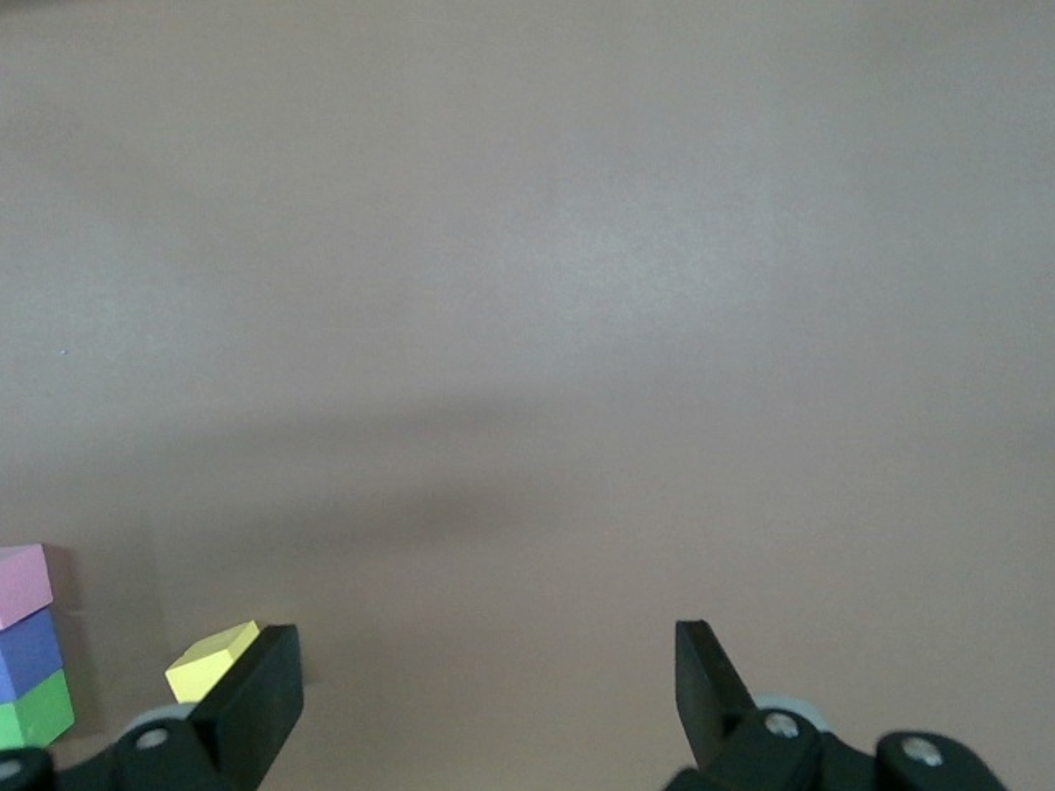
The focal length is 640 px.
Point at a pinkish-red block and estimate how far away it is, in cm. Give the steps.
Position in the image: (23, 569)
Edge pixels: (26, 546), (26, 617)
Size in pixels = 617 - 546 = 71 px
Actual size ~ 6.6 cm
Distance = focal length * actual size / size in pixels = 640 * 6.6 / 71 = 59.5 cm
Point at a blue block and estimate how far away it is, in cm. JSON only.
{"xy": [30, 658], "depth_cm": 59.5}
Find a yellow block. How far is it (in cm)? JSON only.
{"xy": [210, 658], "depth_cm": 56.9}
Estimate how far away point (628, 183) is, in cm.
58.4
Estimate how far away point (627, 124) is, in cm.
57.9
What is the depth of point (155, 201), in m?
0.587
